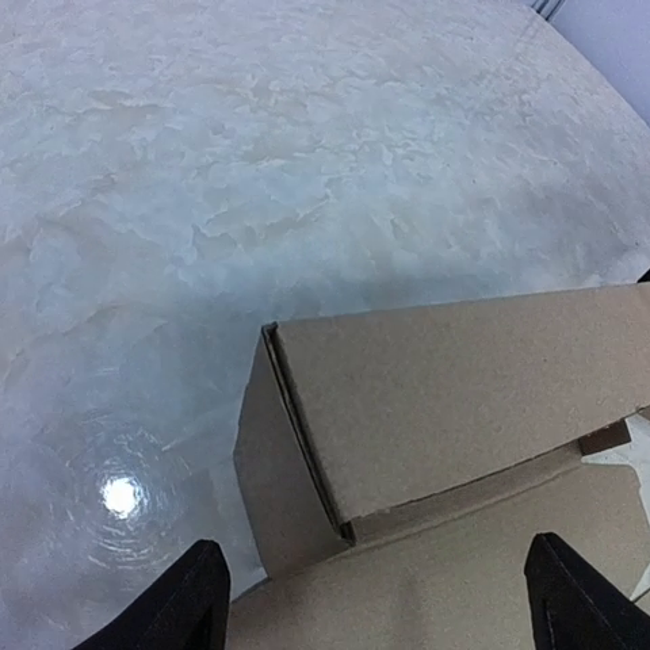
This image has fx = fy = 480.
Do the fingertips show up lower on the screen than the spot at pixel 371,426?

yes

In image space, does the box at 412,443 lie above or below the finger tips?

above

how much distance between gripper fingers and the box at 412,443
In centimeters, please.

2.8 centimeters

